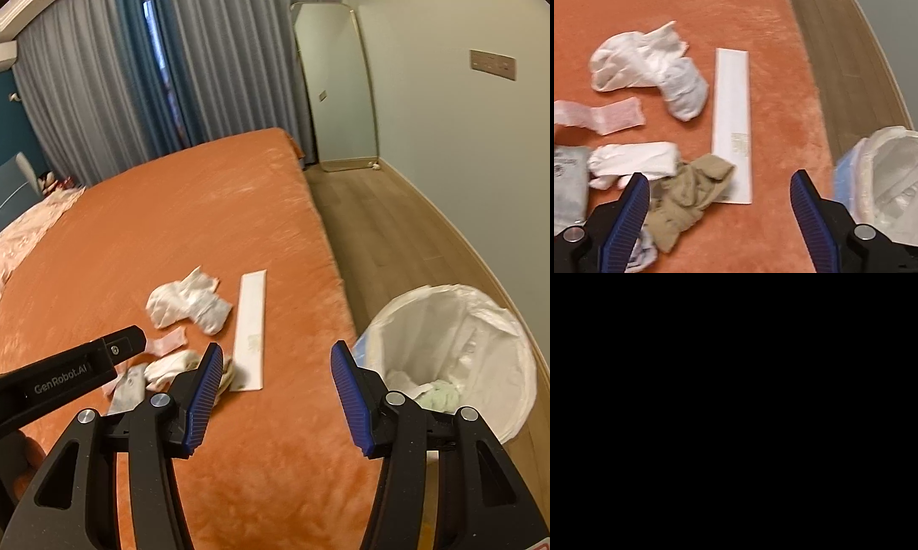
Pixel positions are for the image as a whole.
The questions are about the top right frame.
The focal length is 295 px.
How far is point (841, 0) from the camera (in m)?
1.59
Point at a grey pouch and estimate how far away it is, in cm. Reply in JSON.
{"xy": [557, 189], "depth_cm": 25.2}
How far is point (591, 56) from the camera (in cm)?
37.0
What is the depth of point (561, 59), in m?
0.35
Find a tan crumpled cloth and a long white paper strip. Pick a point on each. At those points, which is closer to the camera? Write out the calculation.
Tan crumpled cloth: at (690, 194), depth ≈ 25.7 cm
Long white paper strip: at (733, 123), depth ≈ 35.8 cm
Comparison: 25.7 < 35.8
Answer: tan crumpled cloth
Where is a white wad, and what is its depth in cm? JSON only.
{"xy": [636, 159], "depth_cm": 26.6}
